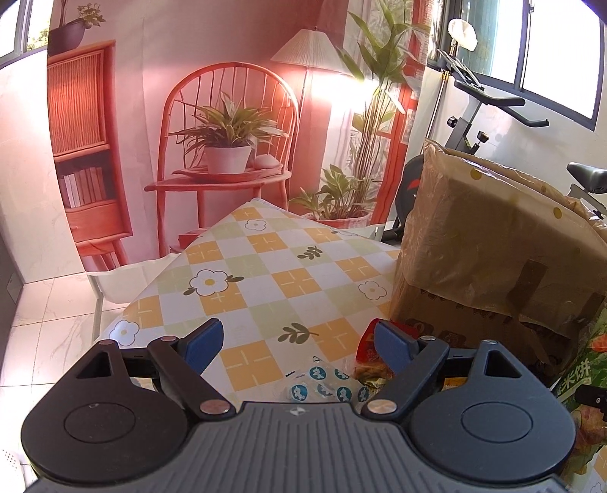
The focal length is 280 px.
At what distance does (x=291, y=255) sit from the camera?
1.520 feet

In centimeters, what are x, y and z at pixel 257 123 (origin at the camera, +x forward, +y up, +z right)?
(75.1, 38.6, -12.0)

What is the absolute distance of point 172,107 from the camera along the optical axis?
620 mm

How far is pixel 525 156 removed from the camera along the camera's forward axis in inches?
38.09

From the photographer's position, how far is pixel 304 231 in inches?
20.84

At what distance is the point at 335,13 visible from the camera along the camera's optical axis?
2.001ft

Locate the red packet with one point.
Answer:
[370, 353]

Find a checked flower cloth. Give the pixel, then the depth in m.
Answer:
(266, 281), 0.403 m

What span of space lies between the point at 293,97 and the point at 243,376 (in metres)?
0.76

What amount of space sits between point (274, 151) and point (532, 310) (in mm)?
789

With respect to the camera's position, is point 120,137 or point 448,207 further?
point 120,137

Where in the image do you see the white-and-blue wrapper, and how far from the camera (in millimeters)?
(323, 383), 276 millimeters

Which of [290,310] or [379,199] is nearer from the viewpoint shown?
[290,310]

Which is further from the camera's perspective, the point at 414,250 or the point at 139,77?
the point at 139,77

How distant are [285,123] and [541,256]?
76.6cm

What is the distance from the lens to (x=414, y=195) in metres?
1.35

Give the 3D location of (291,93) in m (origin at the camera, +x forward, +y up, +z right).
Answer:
(0.735, 0.480, -0.019)

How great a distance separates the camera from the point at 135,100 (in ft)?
1.83

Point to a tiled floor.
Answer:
[49, 303]

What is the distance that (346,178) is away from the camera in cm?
101.3

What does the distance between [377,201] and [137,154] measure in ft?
3.00
